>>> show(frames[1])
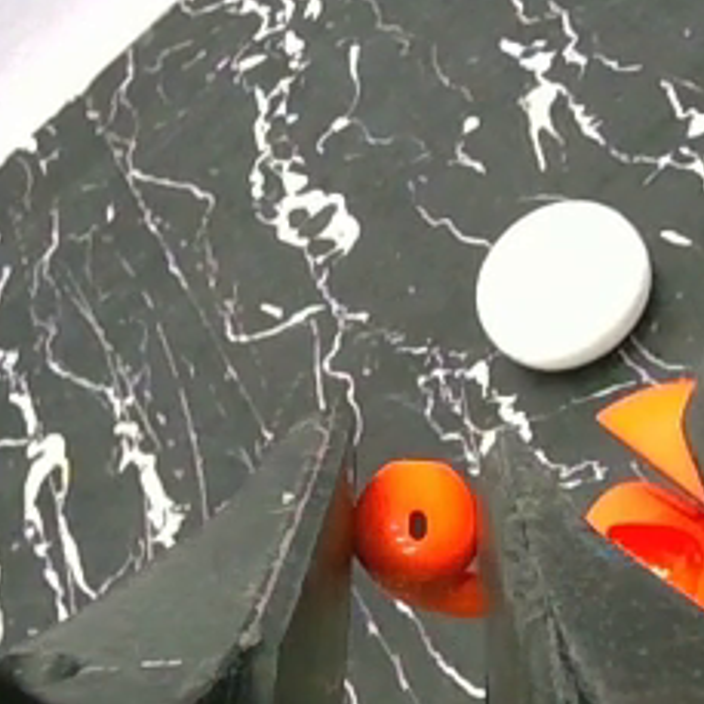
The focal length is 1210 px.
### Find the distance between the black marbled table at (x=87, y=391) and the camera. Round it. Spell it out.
Forty-three centimetres

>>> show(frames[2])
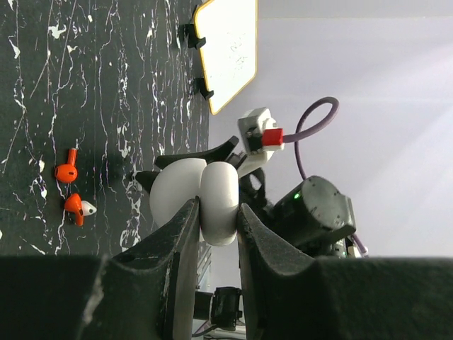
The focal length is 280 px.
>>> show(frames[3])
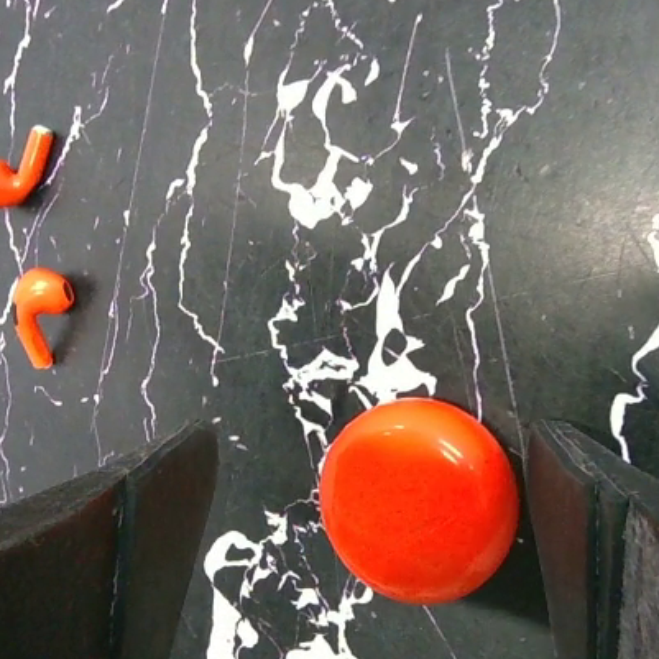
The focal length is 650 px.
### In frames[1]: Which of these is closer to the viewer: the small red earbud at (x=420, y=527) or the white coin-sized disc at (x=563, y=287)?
The small red earbud

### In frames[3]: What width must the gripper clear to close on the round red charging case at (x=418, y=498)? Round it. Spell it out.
Five centimetres

